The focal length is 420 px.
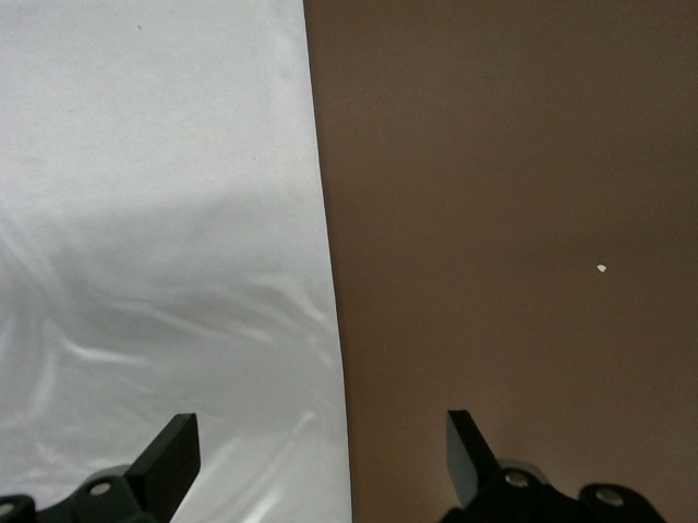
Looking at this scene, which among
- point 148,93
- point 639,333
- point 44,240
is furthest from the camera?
point 639,333

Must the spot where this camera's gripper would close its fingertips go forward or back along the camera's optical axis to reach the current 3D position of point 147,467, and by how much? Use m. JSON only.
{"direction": "back", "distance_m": 0.051}

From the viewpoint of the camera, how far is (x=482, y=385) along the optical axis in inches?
19.54

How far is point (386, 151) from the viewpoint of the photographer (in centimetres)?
41.9

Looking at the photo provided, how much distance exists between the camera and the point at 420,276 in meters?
0.455

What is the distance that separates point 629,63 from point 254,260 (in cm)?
42.2

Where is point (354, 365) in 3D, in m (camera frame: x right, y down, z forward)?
(0.004, 0.116, 0.478)

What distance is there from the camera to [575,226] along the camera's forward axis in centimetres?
45.2

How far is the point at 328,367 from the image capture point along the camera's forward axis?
47.5cm

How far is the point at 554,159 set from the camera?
0.431m

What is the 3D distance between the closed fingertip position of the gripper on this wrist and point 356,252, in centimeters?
28.9

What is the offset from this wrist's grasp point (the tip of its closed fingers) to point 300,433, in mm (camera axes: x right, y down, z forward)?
(-49, 140, 331)

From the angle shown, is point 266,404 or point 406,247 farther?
point 266,404

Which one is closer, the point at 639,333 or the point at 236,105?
the point at 236,105

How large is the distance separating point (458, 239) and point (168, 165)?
30.2cm

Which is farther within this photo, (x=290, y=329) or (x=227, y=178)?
(x=290, y=329)

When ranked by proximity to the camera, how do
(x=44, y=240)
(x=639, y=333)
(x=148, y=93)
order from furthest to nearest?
(x=639, y=333) → (x=44, y=240) → (x=148, y=93)

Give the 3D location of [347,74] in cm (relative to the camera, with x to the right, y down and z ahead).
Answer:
(-0.4, -17.8, 39.7)

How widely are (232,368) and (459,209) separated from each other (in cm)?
30.1

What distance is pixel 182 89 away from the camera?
1.281 ft

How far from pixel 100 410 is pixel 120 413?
22mm

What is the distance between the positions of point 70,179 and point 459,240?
39.3 cm

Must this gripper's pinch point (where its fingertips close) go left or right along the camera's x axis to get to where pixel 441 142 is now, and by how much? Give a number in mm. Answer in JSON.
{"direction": "right", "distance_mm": 100}

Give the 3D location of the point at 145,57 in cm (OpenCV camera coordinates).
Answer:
(-18.8, -18.8, 38.1)

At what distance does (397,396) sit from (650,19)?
1.518 feet

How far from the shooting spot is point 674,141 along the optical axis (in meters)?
0.434

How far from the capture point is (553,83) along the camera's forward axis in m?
0.411
